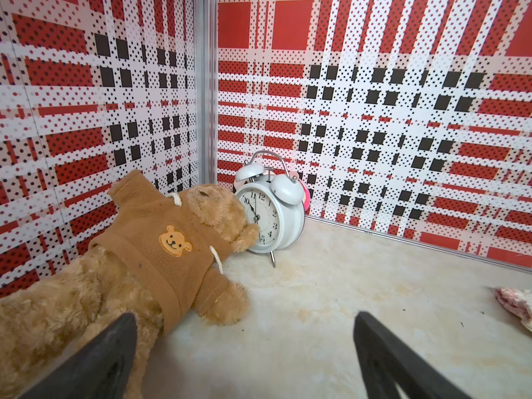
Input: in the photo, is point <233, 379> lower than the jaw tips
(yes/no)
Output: Yes
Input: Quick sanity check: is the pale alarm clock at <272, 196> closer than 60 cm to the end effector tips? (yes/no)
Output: Yes
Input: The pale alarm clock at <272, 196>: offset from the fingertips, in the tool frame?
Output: Right by 4.0 cm; down by 5.2 cm; forward by 21.8 cm
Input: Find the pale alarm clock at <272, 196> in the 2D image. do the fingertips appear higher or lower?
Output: Lower
